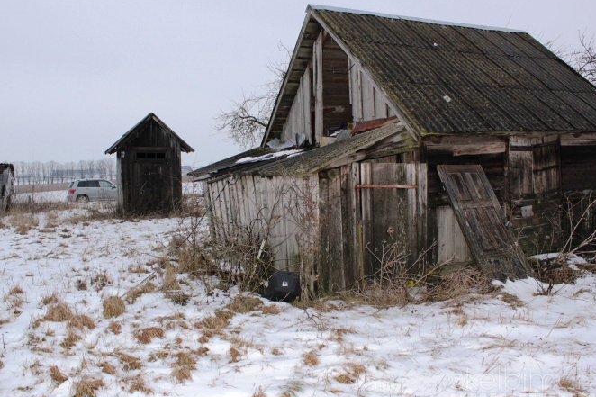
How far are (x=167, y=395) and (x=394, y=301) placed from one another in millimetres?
3411

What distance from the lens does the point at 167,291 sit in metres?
6.96

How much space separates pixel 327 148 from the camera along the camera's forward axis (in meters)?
8.19

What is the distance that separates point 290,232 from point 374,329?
2439 mm

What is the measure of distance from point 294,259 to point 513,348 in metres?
3.53

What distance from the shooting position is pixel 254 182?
27.9 ft

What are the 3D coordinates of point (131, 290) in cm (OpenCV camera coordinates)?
(-248, 137, 704)

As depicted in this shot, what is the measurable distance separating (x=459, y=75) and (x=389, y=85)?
205 centimetres

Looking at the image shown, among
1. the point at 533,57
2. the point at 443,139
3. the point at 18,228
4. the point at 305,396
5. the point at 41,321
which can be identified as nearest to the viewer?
the point at 305,396

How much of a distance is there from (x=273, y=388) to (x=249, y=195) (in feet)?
16.5

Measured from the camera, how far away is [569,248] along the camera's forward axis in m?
8.59

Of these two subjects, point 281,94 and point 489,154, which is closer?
point 489,154

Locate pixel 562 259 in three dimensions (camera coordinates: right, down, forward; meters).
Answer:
(4.23, 0.98, 7.55)

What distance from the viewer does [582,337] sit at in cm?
503

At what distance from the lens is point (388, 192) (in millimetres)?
7172

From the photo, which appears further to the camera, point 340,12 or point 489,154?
point 340,12

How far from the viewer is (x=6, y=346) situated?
5.03 metres

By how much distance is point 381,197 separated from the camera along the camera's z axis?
23.5 feet

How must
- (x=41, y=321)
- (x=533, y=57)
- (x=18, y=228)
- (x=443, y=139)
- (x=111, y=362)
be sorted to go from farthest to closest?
(x=18, y=228) > (x=533, y=57) > (x=443, y=139) > (x=41, y=321) > (x=111, y=362)

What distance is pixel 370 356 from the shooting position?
4733 mm

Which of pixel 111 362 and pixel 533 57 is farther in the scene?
pixel 533 57

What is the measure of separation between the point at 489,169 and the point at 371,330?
3.91m

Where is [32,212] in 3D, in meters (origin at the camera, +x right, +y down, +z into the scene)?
(-10.02, 0.51, 17.87)
